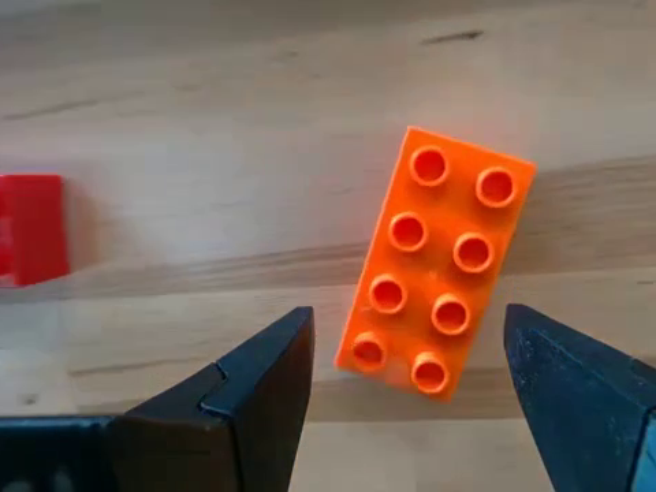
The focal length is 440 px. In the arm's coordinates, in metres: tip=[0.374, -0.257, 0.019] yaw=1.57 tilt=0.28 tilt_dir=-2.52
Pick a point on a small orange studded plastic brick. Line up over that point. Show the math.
Small orange studded plastic brick: pixel (436, 260)
Where the gripper would land: (415, 318)
Offset right in the image: about 0.005 m
Offset up in the image: about 0.015 m
Image right, in the arm's axes = (cos(yaw), sin(yaw)) = (cos(1.57), sin(1.57)) = (0.001, 1.000)
Image up, in the arm's axes = (-sin(yaw), cos(yaw)) = (-1.000, 0.001)
Move = offset right * image right + offset up * image up = 0.005 * (0.001, 1.000) + 0.015 * (-1.000, 0.001) = (-0.015, 0.005) m
Target = tip + move = (0.374, -0.257) + (-0.015, 0.005) = (0.359, -0.252) m
Distance to move = sqrt((-0.015)^2 + 0.005^2) = 0.016 m
Lined up before the move (within 0.02 m)? 0.016 < 0.02, so yes
